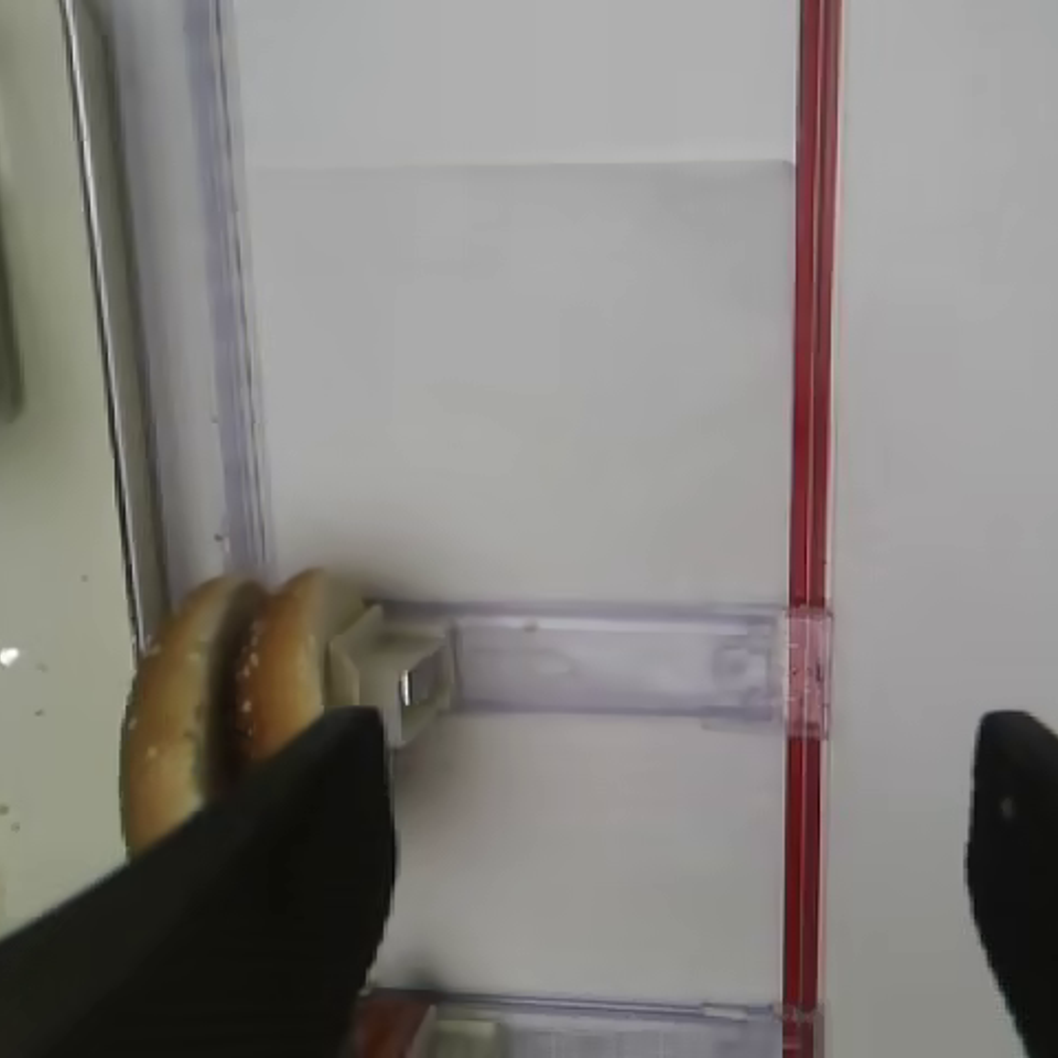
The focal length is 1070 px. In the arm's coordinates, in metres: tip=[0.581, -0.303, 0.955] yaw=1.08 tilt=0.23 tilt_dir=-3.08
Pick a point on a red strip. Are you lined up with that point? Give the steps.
Red strip: at (816, 155)
Spot straight below the gripper: (759, 496)
Gap right in the picture ~ 0.013 m
Gap up in the picture ~ 0.091 m
Picture right, in the arm's axes = (cos(yaw), sin(yaw)) = (cos(1.08), sin(1.08)) = (0.471, 0.882)
Picture up, in the arm's axes = (-sin(yaw), cos(yaw)) = (-0.882, 0.471)
Move = gap right * picture right + gap up * picture up = 0.013 * (0.471, 0.882) + 0.091 * (-0.882, 0.471) = (-0.074, 0.054) m
New position = tip + move = (0.581, -0.303) + (-0.074, 0.054) = (0.507, -0.249) m
Length of the move = sqrt((-0.074)**2 + 0.054**2) = 0.092 m
Lined up (within 0.02 m)? 0.092 >= 0.02, so no
